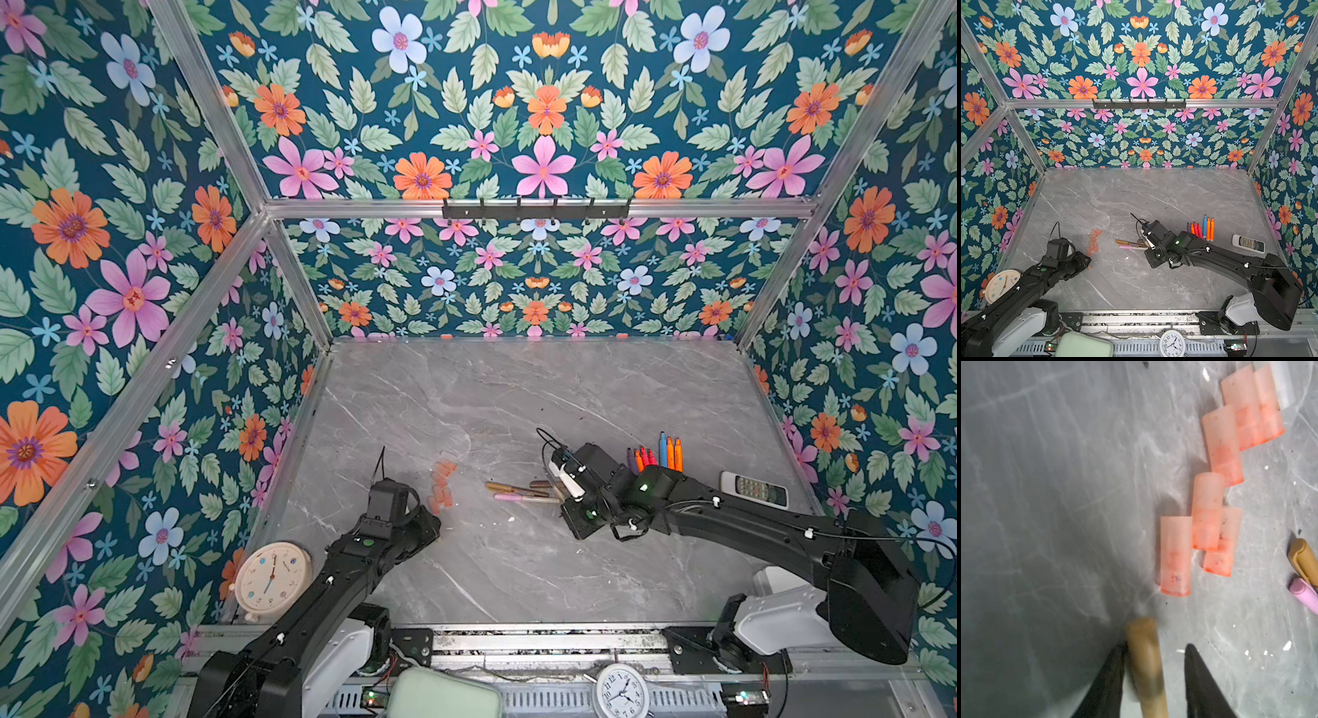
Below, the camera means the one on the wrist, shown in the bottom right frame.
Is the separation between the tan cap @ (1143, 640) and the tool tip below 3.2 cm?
Yes
